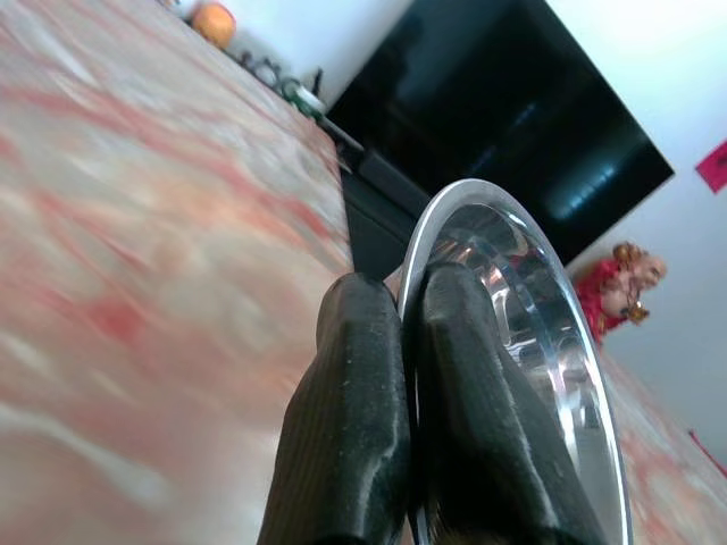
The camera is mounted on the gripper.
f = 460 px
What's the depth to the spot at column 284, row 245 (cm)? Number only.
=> 39.0
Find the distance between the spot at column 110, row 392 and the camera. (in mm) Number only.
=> 194
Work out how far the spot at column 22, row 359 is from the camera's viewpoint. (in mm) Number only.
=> 179
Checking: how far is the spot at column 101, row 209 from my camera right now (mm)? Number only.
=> 269
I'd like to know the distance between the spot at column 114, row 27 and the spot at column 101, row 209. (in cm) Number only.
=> 32.2
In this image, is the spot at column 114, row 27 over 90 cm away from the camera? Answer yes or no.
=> No.
